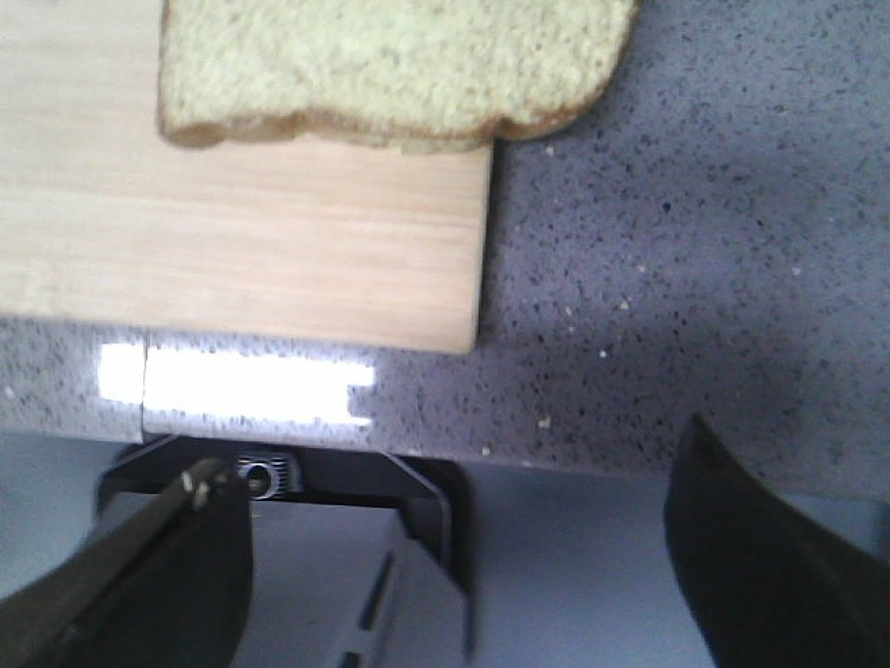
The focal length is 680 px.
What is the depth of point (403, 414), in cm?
23.8
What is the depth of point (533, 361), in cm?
23.6
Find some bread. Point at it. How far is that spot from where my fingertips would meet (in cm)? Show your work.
Where the fingertips would meet: pixel (458, 505), depth ≈ 11.7 cm
Bread: pixel (412, 75), depth ≈ 20.4 cm
Forward = object depth - fingertip depth = 20.4 - 11.7 = 8.7 cm
Right of the fingertips ≈ -1.1 cm
Down from the fingertips ≈ -10.4 cm
Total distance = √(forward² + right² + down²) = √(8.7² + (-1.1)² + (-10.4)²) = 13.6 cm
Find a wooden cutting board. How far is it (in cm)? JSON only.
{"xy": [303, 237], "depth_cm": 22.3}
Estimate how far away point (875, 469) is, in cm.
23.1
